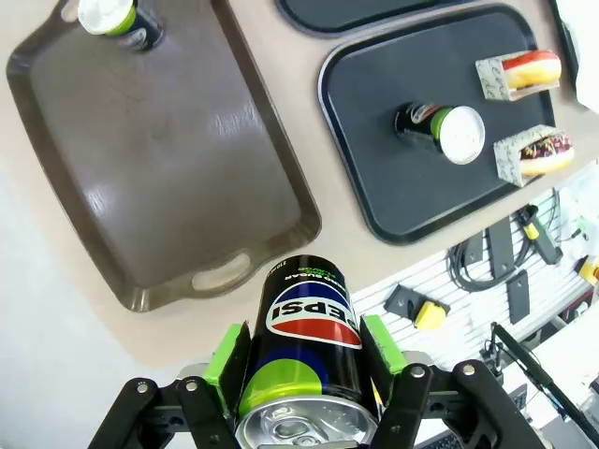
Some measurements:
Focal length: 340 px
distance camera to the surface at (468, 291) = 0.68 metres.
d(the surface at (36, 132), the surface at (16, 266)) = 0.22 metres.
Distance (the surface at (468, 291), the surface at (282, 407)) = 0.70 metres.
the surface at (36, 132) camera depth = 0.30 metres.
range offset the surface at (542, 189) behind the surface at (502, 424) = 0.38 metres.
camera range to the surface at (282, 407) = 0.10 metres.
